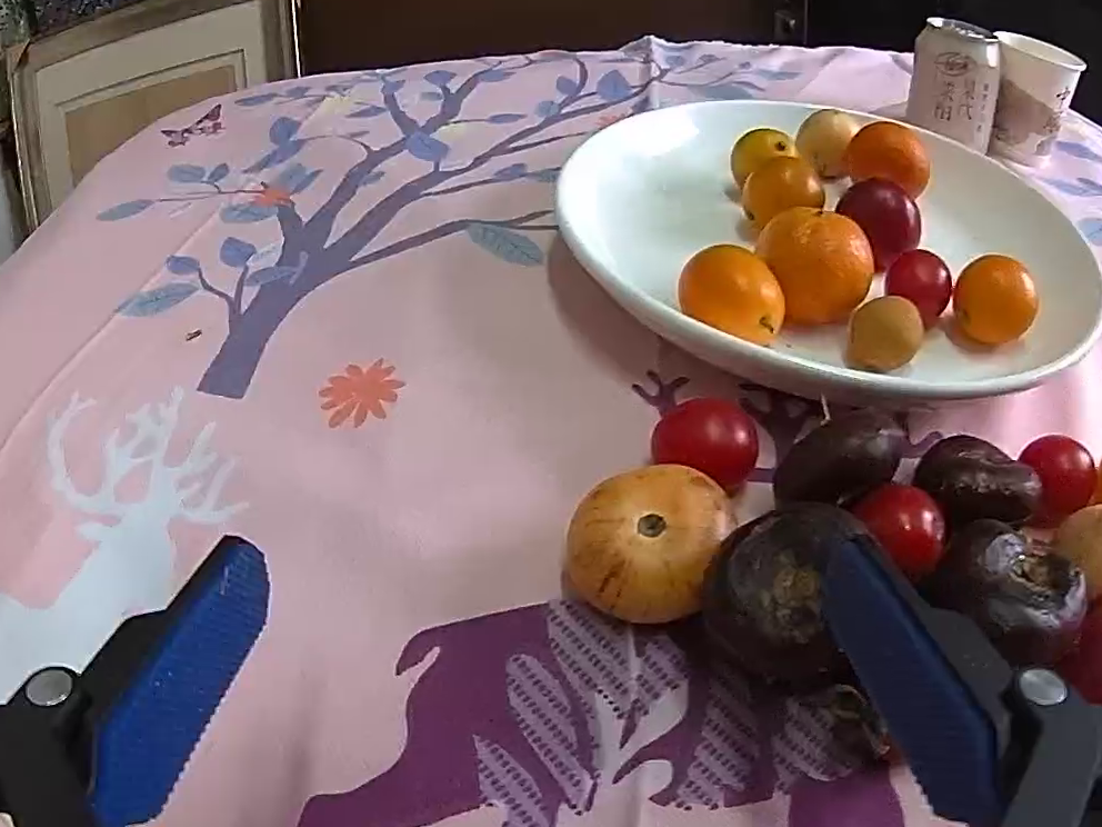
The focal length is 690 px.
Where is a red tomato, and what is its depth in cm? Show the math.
Pixel: (708, 436)
Edges: (660, 419), (756, 456)
Size in pixels = sqrt((756 - 660)^2 + (456 - 419)^2) = 103 px
Actual size ≈ 3.1 cm
Distance from the camera = focal length * actual size / size in pixels = 690 * 3.1 / 103 = 20.8 cm
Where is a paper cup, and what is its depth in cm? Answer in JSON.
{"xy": [1041, 75], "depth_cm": 34.3}
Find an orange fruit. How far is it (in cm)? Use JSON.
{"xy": [819, 256], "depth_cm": 23.1}
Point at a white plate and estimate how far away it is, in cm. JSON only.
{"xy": [645, 195], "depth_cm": 32.8}
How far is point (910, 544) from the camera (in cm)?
15.4
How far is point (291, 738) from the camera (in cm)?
14.6
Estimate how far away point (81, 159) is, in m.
1.057
